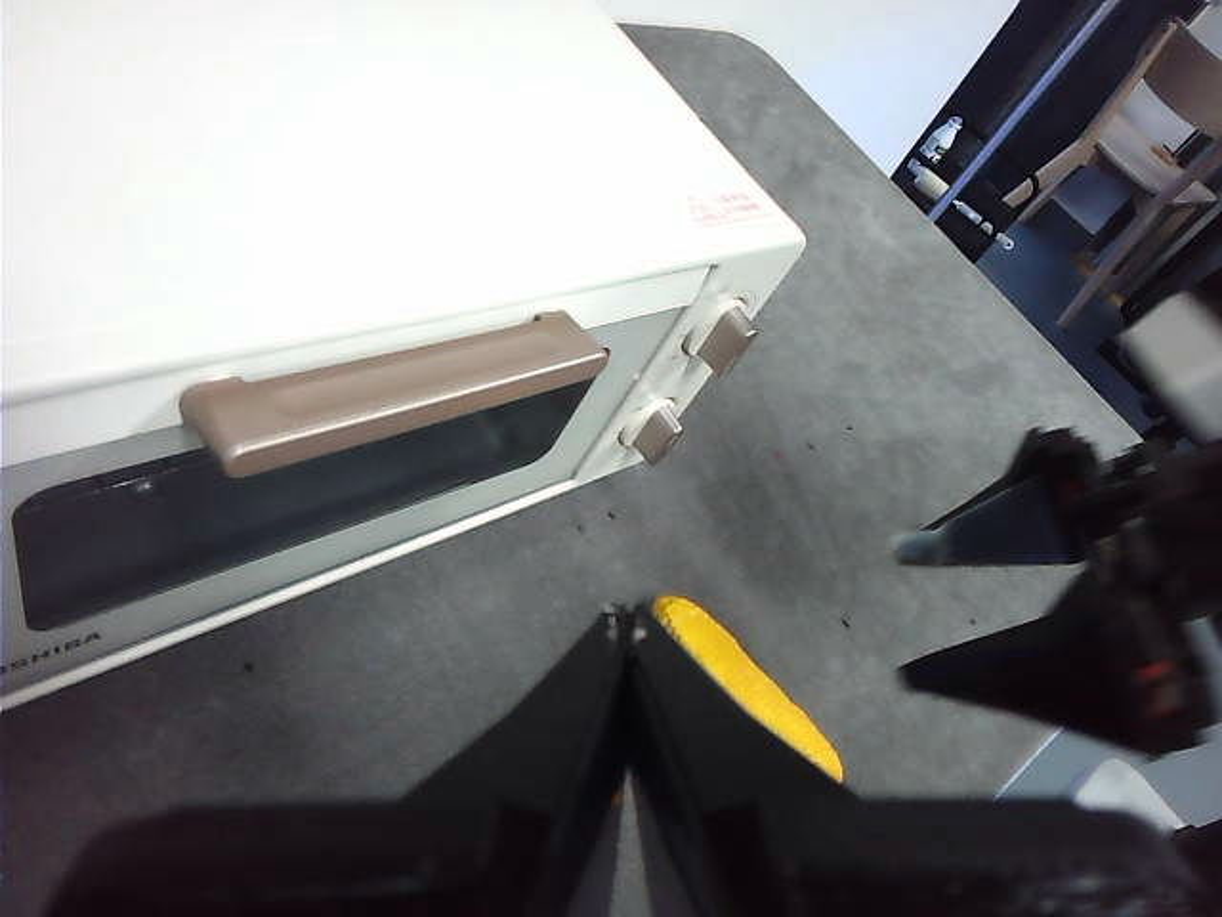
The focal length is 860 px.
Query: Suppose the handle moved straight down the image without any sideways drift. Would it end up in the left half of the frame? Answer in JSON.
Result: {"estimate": "yes"}
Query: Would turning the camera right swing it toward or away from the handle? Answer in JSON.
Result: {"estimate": "away from"}
